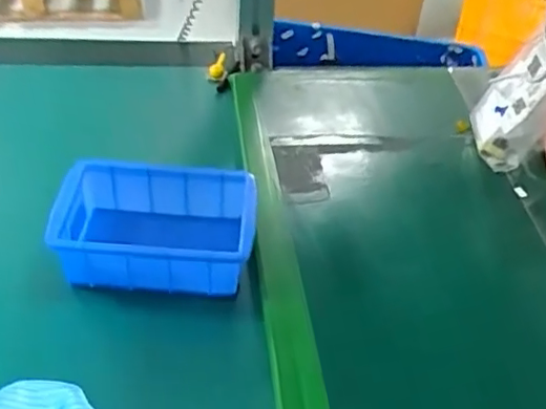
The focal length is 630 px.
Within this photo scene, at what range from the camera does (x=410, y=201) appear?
60.7 centimetres

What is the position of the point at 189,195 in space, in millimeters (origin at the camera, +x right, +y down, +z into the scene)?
(-69, -7, 520)

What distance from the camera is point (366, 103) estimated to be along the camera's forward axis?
714mm

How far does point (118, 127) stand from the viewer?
766 millimetres

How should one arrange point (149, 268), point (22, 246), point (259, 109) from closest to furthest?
point (149, 268) < point (259, 109) < point (22, 246)

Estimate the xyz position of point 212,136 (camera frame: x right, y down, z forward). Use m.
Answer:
(-0.069, -0.077, 0.721)

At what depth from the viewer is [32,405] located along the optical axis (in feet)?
0.885

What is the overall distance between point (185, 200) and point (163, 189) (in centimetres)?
2.0

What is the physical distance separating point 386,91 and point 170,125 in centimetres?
24.8

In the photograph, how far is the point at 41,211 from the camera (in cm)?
85.9

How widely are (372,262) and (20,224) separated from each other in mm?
538

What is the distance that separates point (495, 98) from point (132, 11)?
5.197 ft

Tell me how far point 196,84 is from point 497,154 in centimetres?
32.3

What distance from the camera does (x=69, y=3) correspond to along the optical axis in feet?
6.727

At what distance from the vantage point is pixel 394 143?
0.619 m

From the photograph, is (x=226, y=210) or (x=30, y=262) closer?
(x=226, y=210)

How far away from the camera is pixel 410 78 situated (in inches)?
28.02

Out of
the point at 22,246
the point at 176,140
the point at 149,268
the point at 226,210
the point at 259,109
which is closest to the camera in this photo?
the point at 149,268

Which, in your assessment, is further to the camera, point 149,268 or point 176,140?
point 176,140

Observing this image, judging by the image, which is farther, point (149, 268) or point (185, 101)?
point (185, 101)

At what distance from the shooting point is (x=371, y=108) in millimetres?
721

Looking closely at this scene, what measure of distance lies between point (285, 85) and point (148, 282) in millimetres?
292

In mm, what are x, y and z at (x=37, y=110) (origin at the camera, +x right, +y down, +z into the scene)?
(-275, -110, 740)
